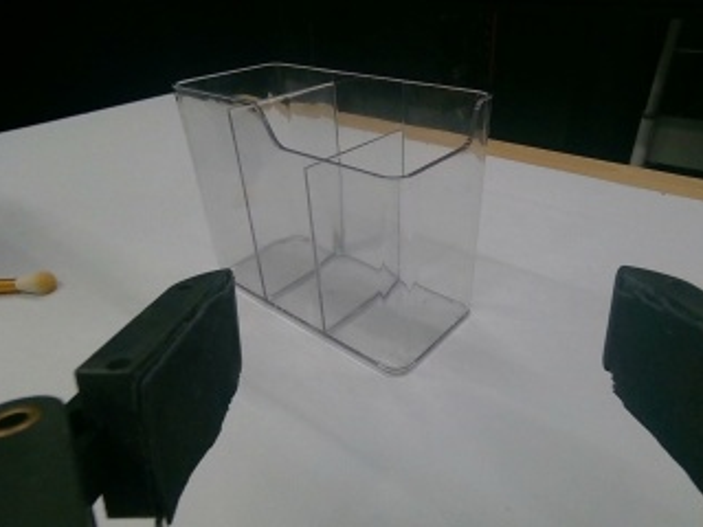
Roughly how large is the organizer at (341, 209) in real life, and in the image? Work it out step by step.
True size ≈ 11.8 cm
Opposite edges: (309, 326), (335, 70)
Apparent size = √((335 − 309)² + (326 − 70)²) = 257 px
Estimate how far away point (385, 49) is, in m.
1.53
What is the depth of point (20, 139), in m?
0.48
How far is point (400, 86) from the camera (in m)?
0.20
